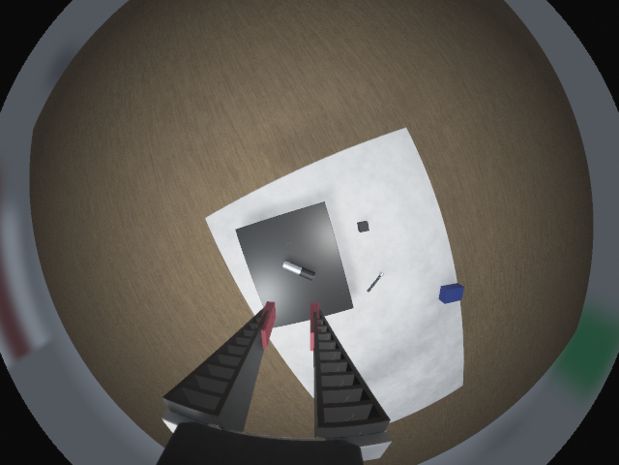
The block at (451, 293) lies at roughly 44 cm from the camera.
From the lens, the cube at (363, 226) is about 43 cm away.
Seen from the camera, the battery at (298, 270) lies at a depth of 40 cm.
